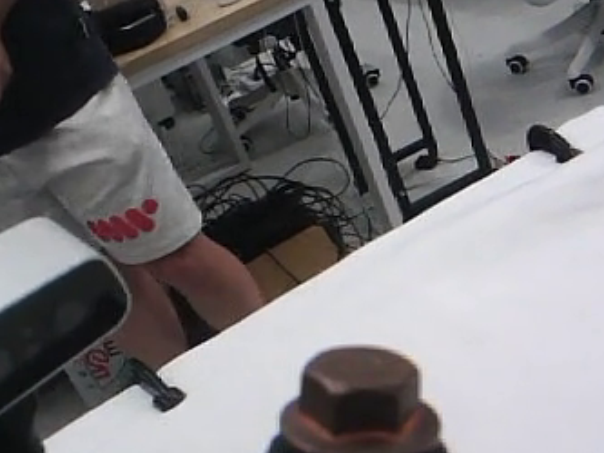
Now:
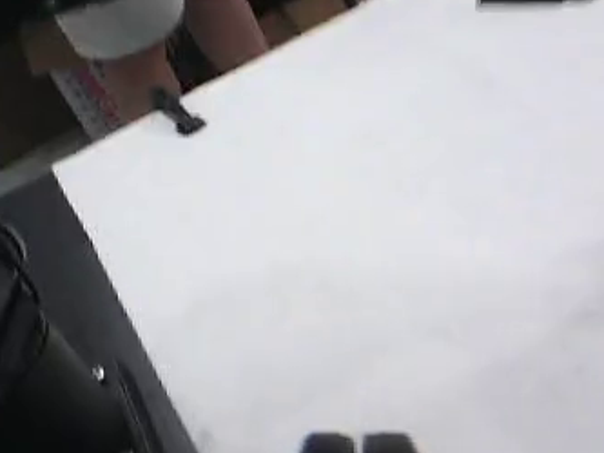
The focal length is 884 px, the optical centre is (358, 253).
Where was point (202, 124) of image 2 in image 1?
[181, 396]
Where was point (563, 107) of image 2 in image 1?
[556, 370]
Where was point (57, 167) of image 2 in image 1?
hidden
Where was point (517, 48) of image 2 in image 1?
[502, 306]
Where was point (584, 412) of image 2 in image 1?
out of view
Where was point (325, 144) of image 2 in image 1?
hidden
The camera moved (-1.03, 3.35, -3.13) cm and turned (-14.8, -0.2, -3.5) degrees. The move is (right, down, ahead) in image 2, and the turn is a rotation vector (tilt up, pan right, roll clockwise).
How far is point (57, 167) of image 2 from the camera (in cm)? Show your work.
Same point in image 1: hidden, so can't triangulate
Depth ~ 73.4 cm
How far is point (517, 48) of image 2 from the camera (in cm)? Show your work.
Same point in image 1: (502, 306)
Lens distortion: small
Corrected for the turn = (502, 306) rotated by (14.8, 0.2, 3.5) degrees = (511, 84)
Disparity in y = 84 - 48 = 36 px
Pixels from centre = 84 - 253 = -169 px
Depth = (focal length * move down - pixels from centre * move ahead) / disparity = (884 * 3.35 - (-169) * (-3.13)) / 36 = (2961.4 - 528.97) / 36 = 2432.43 / 36 = 67.6 cm
